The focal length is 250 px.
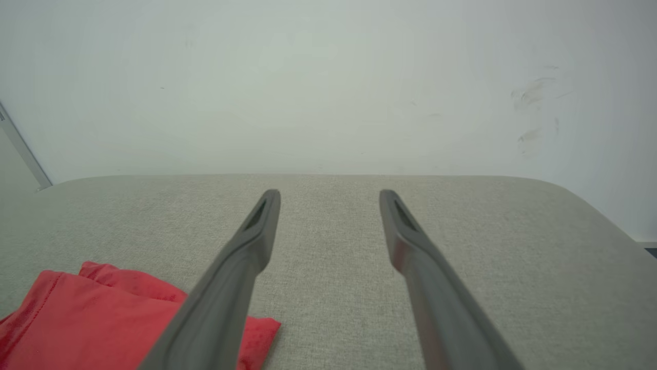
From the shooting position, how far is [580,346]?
188 mm

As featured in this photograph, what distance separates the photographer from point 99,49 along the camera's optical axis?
58.4 cm

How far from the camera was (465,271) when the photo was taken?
25.7cm

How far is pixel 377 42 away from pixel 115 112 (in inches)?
27.46

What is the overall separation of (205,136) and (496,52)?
68.6 centimetres

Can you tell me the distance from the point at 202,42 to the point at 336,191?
45.3 cm

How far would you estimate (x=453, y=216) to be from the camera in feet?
1.106

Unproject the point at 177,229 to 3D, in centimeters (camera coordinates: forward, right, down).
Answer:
(34.4, -20.7, 6.8)

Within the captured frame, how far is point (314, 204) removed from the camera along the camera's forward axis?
0.378 m

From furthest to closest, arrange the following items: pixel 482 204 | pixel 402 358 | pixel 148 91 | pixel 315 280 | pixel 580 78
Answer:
pixel 148 91, pixel 580 78, pixel 482 204, pixel 315 280, pixel 402 358

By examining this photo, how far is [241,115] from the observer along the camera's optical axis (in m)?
0.611

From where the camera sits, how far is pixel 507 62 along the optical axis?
0.486m

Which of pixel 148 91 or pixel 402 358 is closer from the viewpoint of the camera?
pixel 402 358

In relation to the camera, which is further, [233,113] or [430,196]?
[233,113]

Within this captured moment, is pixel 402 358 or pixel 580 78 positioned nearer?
pixel 402 358

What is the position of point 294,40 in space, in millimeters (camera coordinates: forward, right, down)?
(520, -68, -292)

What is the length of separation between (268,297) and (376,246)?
0.131m

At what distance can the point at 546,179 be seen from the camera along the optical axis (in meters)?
0.582

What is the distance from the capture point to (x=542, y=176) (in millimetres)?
580

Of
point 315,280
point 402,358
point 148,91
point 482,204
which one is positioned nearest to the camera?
point 402,358

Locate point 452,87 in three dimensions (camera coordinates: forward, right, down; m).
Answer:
(0.523, 0.262, -0.196)

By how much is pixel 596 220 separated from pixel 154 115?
0.912 m

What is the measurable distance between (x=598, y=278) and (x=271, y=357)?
0.329m
